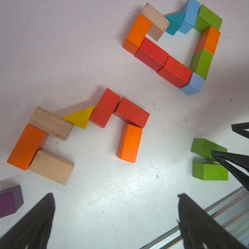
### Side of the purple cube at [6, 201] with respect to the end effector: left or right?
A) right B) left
B

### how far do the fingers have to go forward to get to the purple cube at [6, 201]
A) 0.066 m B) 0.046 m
A

